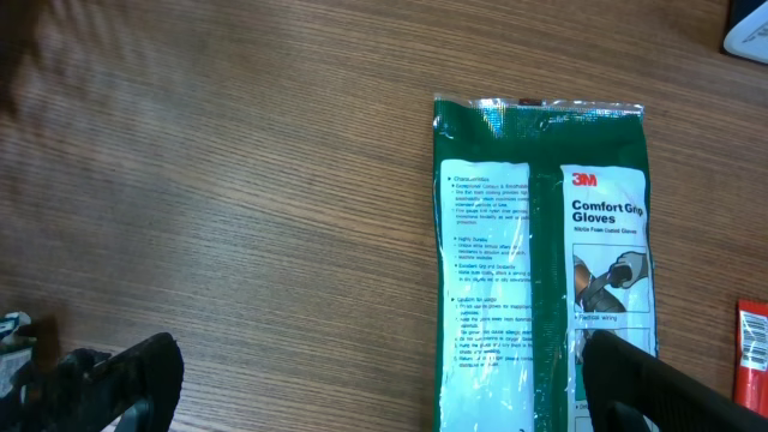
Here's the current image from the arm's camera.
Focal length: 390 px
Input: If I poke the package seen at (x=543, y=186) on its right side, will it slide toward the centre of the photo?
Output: yes
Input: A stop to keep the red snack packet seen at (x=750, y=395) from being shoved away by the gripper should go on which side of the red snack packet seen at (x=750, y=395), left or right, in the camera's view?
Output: right
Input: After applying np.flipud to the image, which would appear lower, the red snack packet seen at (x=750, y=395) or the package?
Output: the package
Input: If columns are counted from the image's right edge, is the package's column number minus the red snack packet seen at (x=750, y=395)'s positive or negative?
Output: positive
